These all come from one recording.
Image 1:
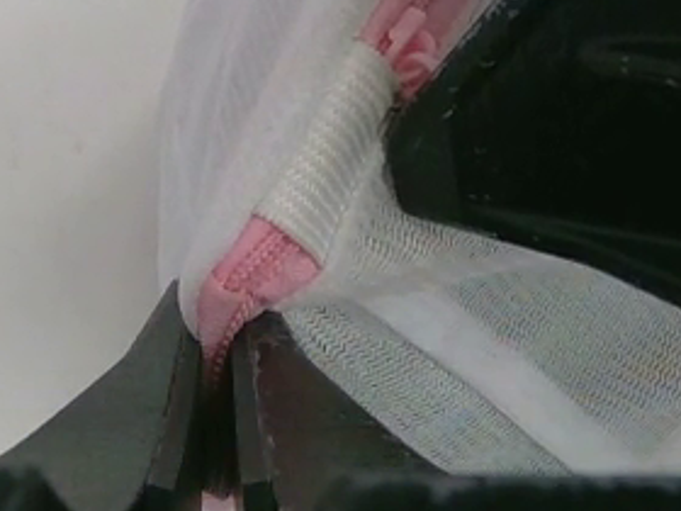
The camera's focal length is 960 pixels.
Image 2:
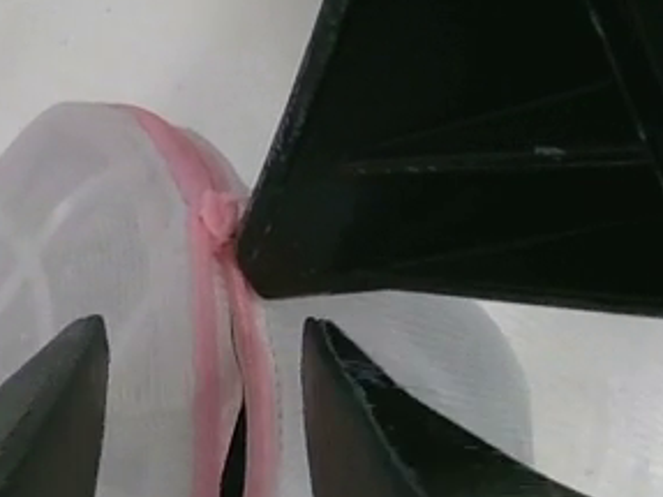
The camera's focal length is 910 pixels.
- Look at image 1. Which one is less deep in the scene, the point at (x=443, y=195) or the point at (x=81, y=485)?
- the point at (x=81, y=485)
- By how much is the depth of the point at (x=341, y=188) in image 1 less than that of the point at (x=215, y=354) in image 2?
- 4.4 cm
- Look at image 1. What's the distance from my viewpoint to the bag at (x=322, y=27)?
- 12.5 cm
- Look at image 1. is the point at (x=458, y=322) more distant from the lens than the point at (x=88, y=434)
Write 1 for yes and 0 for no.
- 1
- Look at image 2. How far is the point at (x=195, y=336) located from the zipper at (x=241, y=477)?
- 2.7 cm
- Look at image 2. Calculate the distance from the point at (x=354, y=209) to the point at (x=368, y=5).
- 3.5 cm
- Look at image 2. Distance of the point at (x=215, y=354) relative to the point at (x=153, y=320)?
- 1.7 cm
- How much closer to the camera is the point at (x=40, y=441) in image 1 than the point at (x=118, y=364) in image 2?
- 9.2 cm
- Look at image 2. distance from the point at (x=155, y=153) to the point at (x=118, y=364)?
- 4.4 cm
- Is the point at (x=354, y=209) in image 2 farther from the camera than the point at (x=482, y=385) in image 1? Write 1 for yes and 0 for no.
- 0
